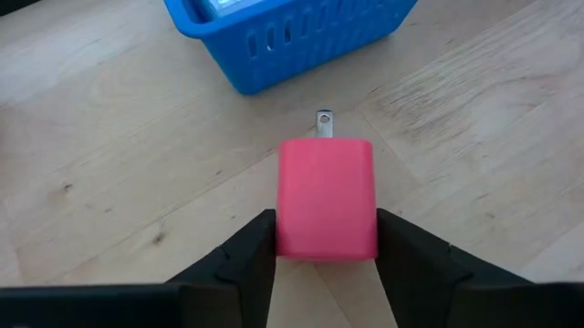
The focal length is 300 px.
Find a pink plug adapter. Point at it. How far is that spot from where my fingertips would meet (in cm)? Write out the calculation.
Where the fingertips would meet: at (321, 218), depth ≈ 11.0 cm
Pink plug adapter: at (326, 198), depth ≈ 9.1 cm
Ahead = object depth - fingertip depth = 9.1 - 11.0 = -1.9 cm
Right of the fingertips ≈ 0.0 cm
Down from the fingertips ≈ -1.0 cm
Distance = sqrt(ahead^2 + right^2 + down^2) = sqrt((-1.9)^2 + 0.0^2 + (-1.0)^2) = 2.1 cm
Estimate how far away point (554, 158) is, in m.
0.127
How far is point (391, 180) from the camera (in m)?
0.125
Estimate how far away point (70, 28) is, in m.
0.162
